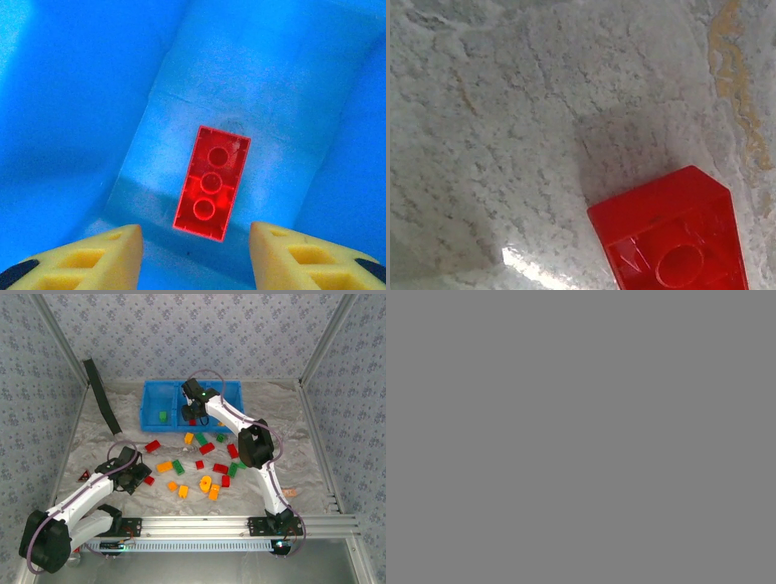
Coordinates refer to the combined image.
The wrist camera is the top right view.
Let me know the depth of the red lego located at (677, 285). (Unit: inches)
around 3.6 in

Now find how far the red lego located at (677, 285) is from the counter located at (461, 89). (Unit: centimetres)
around 6.8 cm

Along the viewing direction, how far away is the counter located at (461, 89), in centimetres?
around 9.3 cm

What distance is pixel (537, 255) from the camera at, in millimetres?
around 108 mm

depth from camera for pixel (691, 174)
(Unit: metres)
around 0.103 m

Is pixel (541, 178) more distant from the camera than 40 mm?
yep

